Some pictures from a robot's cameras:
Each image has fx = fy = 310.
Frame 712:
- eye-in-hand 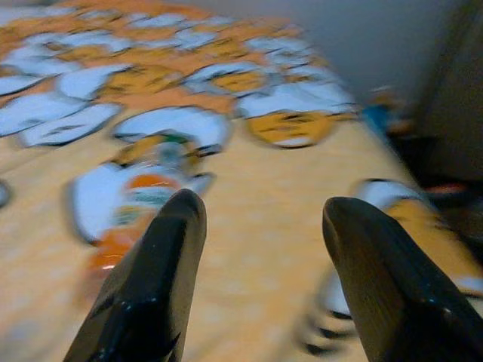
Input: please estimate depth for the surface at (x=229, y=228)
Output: 0.259 meters
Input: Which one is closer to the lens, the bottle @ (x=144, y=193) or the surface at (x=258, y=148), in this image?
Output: the bottle @ (x=144, y=193)
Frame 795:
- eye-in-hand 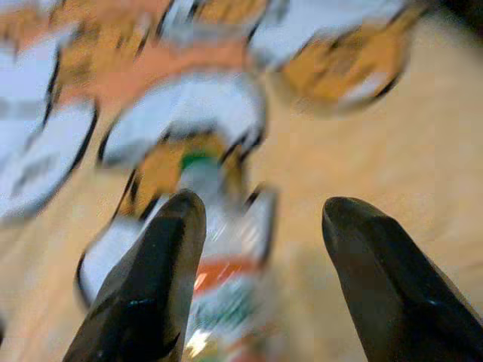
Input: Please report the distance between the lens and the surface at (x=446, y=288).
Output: 0.061 meters
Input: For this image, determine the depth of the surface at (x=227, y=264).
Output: 0.180 meters
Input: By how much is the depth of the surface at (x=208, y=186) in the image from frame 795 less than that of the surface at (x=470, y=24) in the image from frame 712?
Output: 0.774 meters
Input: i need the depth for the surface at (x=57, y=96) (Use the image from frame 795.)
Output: 0.340 meters
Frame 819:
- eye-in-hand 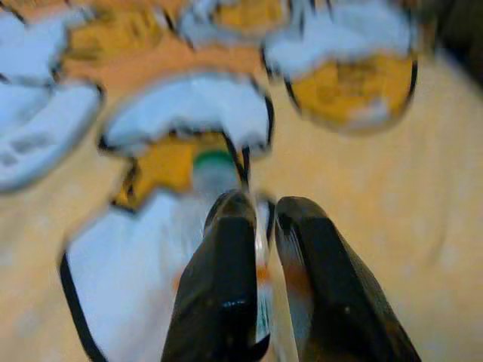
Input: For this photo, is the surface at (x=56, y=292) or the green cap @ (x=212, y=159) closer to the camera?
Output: the surface at (x=56, y=292)
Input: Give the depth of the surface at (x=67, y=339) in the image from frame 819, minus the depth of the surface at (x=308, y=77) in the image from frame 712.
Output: -0.472 meters
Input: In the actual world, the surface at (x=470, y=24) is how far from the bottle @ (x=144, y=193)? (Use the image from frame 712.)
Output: 1.206 meters
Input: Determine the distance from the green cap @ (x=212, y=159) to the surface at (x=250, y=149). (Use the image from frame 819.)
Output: 0.027 meters
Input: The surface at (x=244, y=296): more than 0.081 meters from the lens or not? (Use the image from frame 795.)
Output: yes
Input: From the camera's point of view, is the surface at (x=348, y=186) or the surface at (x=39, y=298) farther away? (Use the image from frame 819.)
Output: the surface at (x=348, y=186)
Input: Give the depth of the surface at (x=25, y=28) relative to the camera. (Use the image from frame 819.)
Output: 0.347 meters
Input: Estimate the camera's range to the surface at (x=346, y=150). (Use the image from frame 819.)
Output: 0.215 meters
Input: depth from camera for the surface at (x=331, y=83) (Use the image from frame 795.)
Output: 0.278 meters
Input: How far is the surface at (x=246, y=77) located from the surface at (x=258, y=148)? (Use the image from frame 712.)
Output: 0.272 meters
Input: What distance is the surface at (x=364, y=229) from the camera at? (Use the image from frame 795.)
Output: 0.076 meters
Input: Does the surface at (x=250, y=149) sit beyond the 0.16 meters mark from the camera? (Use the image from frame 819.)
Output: yes
